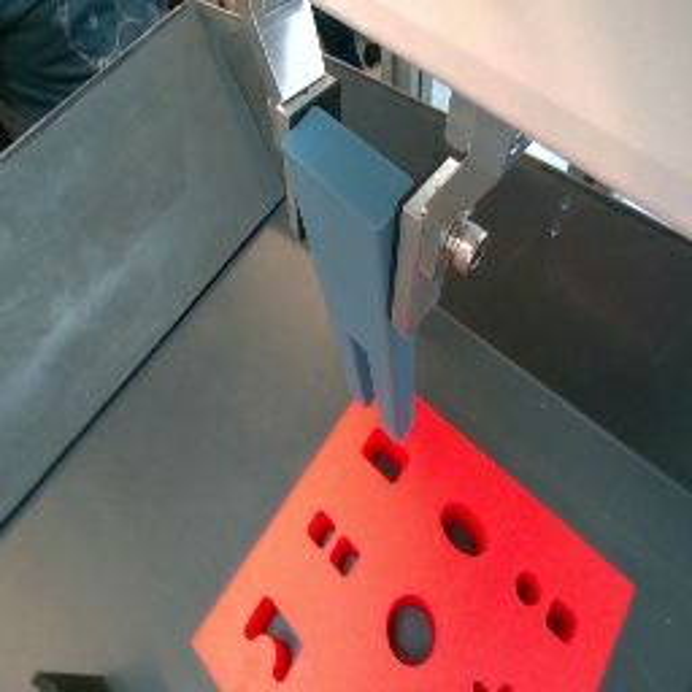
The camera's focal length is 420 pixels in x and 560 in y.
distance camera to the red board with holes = 31.8 cm
